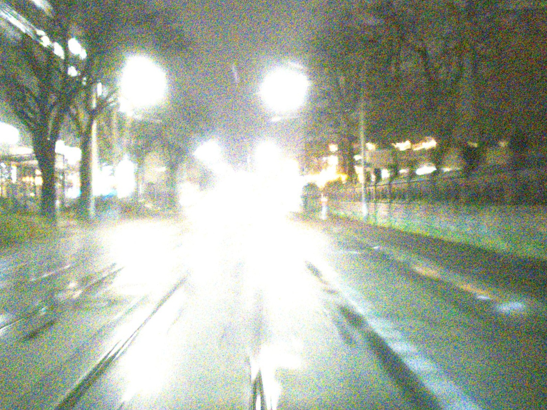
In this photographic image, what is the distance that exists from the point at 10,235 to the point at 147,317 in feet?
49.5

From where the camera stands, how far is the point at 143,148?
160 feet

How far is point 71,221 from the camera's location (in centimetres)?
3332

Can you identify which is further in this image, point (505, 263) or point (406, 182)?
point (406, 182)

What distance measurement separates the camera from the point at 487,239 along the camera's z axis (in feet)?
57.2

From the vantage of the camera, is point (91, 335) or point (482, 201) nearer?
point (91, 335)

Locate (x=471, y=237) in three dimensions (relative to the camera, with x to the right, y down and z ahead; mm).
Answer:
(5999, 939, 18599)

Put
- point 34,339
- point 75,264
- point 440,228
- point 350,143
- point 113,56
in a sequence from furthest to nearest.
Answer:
point 350,143, point 113,56, point 440,228, point 75,264, point 34,339

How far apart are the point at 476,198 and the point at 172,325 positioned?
13722 millimetres

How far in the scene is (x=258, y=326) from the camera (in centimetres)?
729

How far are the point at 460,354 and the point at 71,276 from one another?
26.4 ft

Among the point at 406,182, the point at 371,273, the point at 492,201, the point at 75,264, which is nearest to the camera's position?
the point at 371,273

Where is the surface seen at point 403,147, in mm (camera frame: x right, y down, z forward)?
(9152, -3836, 43027)

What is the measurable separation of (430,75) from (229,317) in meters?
23.6

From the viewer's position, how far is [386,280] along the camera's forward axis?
11.4m

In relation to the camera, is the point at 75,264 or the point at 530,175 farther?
the point at 530,175

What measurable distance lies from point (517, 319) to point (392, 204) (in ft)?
70.4

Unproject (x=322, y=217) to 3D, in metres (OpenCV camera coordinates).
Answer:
(3.29, 0.77, 40.99)

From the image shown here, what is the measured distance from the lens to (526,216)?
14.9 metres

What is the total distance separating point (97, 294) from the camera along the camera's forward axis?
379 inches

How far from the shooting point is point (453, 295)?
10334mm

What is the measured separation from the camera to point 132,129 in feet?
151

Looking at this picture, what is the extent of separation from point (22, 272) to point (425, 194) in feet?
52.5
